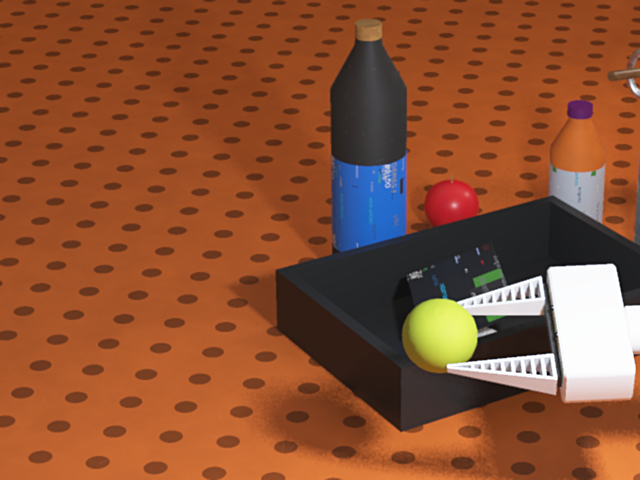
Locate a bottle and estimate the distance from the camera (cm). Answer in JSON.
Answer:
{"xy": [368, 144], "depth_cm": 214.0}

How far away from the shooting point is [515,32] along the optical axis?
301.9cm

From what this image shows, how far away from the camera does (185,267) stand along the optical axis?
7.458ft

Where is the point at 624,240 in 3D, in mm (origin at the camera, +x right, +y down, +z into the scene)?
(346, 1, 2151)

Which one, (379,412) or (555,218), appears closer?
(379,412)

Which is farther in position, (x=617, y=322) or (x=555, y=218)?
(x=555, y=218)

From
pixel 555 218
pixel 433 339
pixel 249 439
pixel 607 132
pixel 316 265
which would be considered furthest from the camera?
pixel 607 132

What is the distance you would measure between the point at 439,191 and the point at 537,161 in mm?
272

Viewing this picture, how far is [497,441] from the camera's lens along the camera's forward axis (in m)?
1.907

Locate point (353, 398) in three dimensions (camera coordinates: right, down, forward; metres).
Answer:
(0.035, 0.167, 1.988)

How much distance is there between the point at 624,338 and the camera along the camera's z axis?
5.559ft

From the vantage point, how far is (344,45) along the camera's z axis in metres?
2.975

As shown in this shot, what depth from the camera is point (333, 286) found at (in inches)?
83.86

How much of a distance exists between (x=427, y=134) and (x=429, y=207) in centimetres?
32.9

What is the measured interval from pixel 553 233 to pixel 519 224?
0.049 meters

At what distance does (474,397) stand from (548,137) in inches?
29.43

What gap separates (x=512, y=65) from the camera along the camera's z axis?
2883 millimetres

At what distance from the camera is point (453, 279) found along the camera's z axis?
209.3 centimetres
